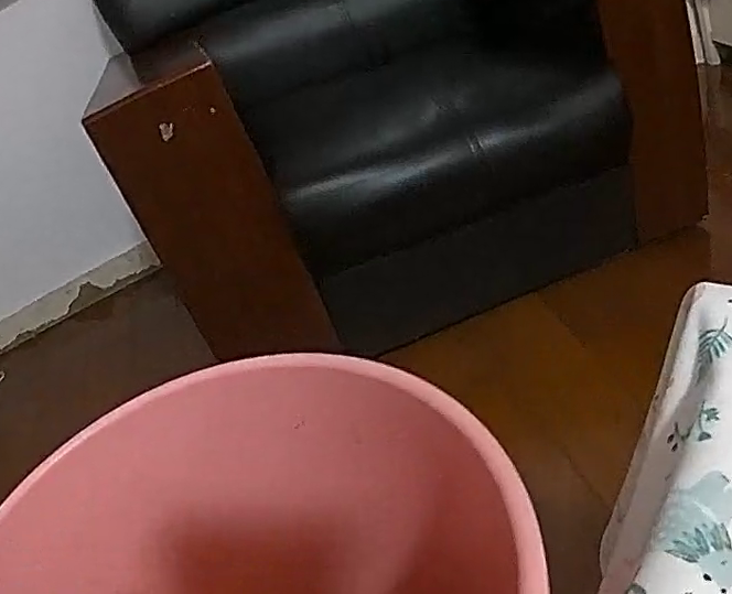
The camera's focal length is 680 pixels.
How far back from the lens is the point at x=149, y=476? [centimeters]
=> Maybe 27.6 centimeters.
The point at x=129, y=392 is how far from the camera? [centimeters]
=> Looks like 128.0 centimeters.
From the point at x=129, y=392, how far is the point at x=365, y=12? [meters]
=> I get 0.886 meters.
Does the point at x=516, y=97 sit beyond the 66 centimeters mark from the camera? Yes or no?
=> yes
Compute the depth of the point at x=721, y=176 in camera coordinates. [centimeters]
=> Looks like 129.4 centimeters.
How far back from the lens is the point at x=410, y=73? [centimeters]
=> Roughly 118.0 centimeters.
